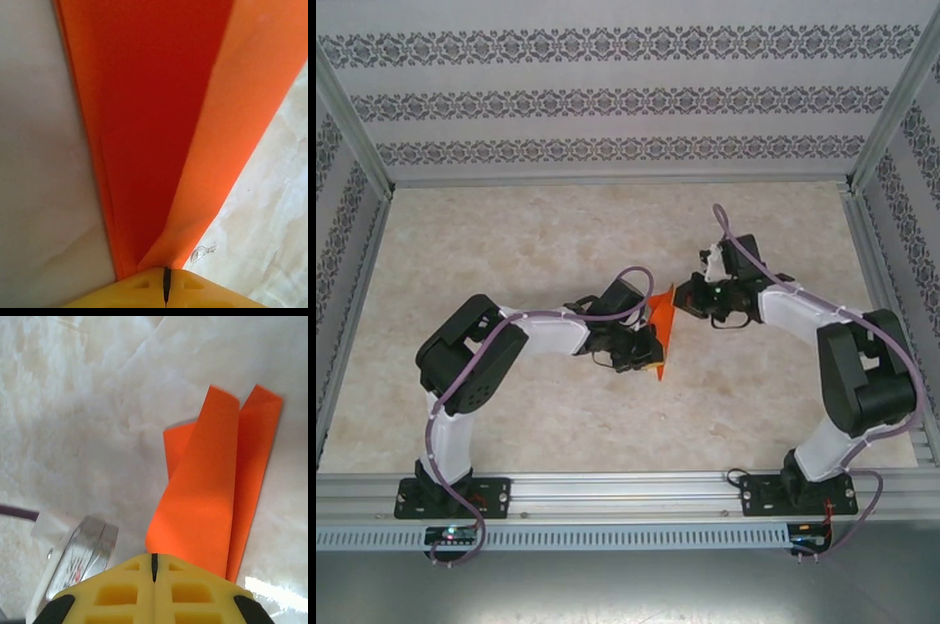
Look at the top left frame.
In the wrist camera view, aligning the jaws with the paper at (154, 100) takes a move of 0.3 centimetres left and 5.7 centimetres up.
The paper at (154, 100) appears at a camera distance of 6.5 centimetres.
